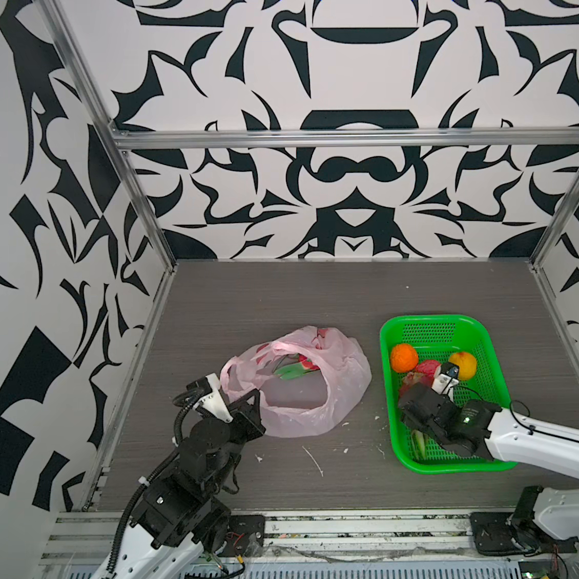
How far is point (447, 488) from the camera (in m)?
0.815
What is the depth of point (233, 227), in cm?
119.5
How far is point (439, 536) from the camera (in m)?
0.766
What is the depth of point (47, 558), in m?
0.741
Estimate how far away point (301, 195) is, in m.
1.118
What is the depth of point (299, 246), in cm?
124.9
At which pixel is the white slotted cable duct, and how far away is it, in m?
(456, 574), 0.716 m
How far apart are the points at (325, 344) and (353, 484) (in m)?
0.302
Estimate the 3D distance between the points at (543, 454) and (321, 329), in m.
0.560
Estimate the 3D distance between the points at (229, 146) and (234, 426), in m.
0.702
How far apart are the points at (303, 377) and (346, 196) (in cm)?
52.4
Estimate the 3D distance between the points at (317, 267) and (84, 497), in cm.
83.6
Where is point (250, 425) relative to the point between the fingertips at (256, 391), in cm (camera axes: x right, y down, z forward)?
0.9, 3.5, -10.1
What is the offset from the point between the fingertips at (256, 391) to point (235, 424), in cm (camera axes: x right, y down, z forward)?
-1.5, 3.2, -10.4
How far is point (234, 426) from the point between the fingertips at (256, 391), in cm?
11.5
